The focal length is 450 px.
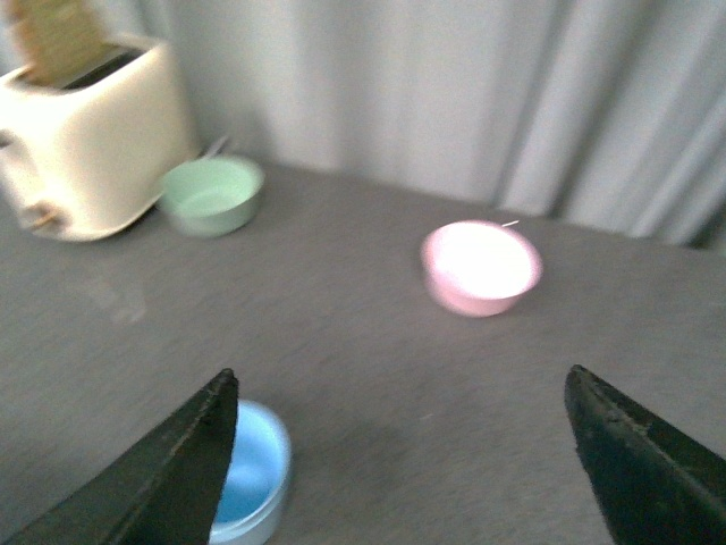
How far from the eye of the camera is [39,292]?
1.540ft

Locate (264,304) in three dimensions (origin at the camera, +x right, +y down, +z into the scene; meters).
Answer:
(-0.104, 0.028, 0.479)

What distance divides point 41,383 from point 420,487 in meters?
0.342

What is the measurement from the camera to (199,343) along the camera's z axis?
43.9 centimetres

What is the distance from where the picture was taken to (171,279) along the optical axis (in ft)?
1.625

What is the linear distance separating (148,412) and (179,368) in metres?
0.048

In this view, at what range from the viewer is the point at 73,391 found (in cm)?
39.5

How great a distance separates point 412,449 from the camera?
37.8 centimetres

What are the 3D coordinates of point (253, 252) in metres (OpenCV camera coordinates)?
(-0.129, -0.030, 0.534)

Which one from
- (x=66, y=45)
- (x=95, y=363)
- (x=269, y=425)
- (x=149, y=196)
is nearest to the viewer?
(x=269, y=425)

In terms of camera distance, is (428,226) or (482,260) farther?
(428,226)

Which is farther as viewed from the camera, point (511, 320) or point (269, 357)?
point (511, 320)

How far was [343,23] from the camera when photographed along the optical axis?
0.520m

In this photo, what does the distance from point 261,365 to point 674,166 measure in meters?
0.508

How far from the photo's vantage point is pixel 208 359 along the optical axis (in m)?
0.427

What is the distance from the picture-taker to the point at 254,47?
1.863 feet

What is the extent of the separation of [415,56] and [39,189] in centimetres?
44.0

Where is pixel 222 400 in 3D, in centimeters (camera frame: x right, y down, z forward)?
(-2.8, 2.4, 8.9)

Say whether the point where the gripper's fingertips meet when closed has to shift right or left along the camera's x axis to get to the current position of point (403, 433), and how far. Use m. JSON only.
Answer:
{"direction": "right", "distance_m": 0.026}

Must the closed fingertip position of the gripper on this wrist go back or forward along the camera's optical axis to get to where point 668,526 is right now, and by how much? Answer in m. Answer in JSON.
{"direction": "back", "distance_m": 0.029}

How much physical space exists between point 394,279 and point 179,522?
448 mm

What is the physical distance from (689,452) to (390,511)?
1.019ft

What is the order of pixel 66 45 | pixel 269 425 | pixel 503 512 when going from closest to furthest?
pixel 269 425
pixel 503 512
pixel 66 45

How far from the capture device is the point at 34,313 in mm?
451

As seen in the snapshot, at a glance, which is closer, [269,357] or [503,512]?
[503,512]

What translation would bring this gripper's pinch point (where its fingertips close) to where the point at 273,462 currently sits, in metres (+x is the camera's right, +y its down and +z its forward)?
(-0.069, 0.104, 0.208)

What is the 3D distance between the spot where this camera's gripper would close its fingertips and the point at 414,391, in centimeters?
32.9
